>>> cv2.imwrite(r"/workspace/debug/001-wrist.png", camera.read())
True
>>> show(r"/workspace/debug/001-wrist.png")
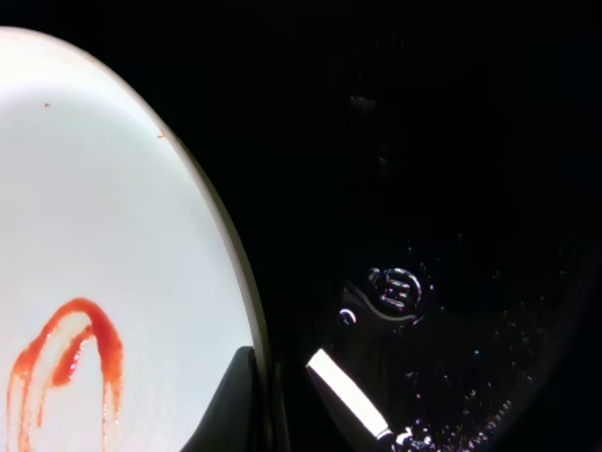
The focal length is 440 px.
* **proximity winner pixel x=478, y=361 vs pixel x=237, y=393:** Pixel x=237, y=393.
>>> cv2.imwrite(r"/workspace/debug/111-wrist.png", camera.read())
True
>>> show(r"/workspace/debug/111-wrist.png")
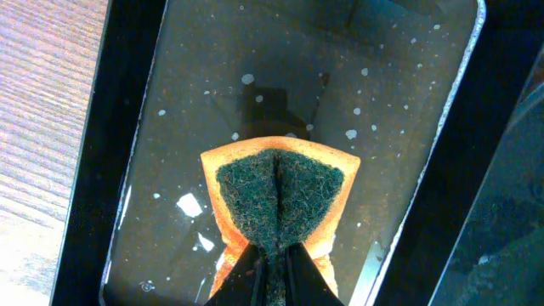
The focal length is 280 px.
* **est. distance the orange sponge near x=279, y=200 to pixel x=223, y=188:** 2.0 cm.
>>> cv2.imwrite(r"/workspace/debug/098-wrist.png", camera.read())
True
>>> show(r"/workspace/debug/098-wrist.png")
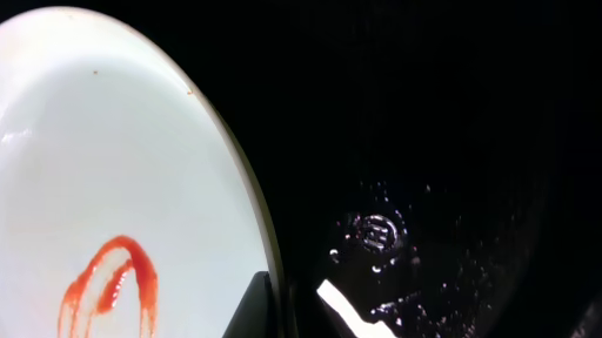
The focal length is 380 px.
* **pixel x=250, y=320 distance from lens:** 6.8 cm.
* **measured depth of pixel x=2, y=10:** 16.0 cm.
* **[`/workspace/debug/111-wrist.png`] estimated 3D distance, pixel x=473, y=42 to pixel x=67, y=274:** 25.2 cm.
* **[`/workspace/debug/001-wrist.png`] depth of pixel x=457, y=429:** 12.6 cm.
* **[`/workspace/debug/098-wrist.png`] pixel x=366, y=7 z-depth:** 11.7 cm.
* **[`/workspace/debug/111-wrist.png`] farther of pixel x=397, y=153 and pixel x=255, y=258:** Pixel x=397, y=153.
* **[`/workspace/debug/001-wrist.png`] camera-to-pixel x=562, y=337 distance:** 11.5 cm.
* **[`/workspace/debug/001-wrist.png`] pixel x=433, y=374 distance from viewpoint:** 12.5 cm.
